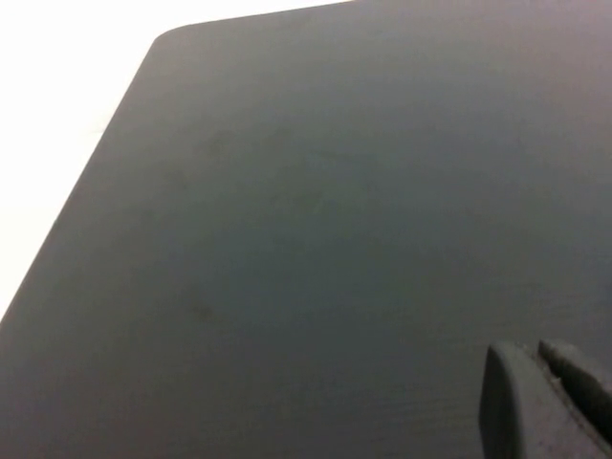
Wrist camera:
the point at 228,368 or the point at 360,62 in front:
the point at 228,368
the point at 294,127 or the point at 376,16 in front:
the point at 294,127
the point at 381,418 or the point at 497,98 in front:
the point at 381,418
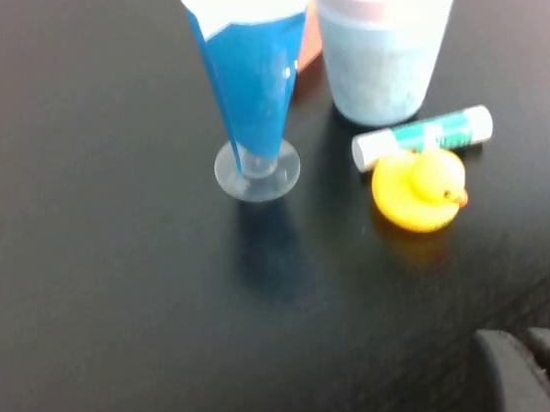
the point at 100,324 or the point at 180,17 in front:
the point at 100,324
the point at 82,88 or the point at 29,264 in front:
the point at 29,264
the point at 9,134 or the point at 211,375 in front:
the point at 211,375
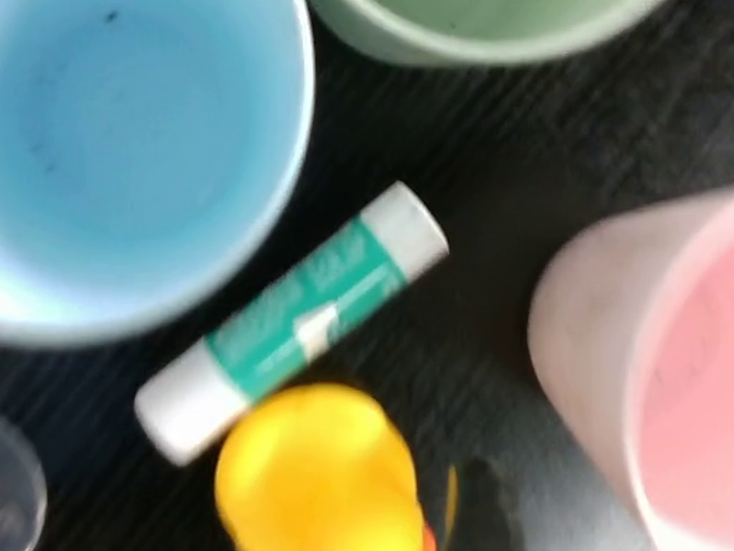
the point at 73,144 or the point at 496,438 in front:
the point at 73,144
